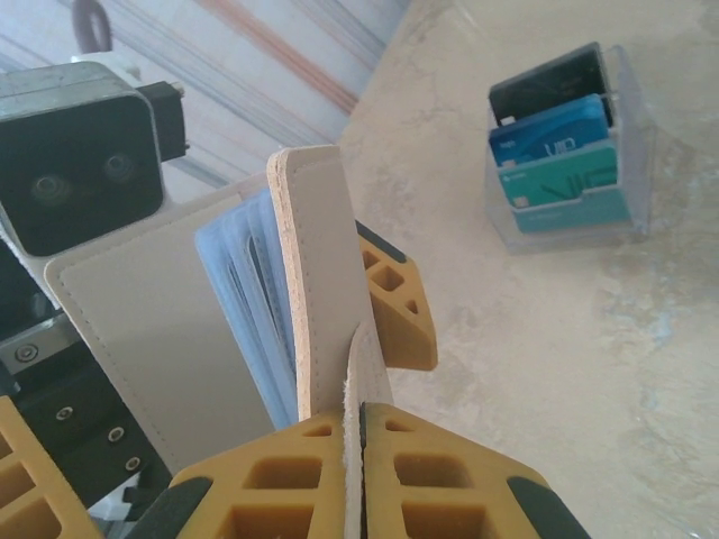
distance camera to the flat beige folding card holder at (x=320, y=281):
95 mm
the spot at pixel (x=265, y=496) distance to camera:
60 mm
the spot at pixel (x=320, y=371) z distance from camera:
92 mm
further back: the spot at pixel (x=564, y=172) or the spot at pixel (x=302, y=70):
the spot at pixel (x=302, y=70)
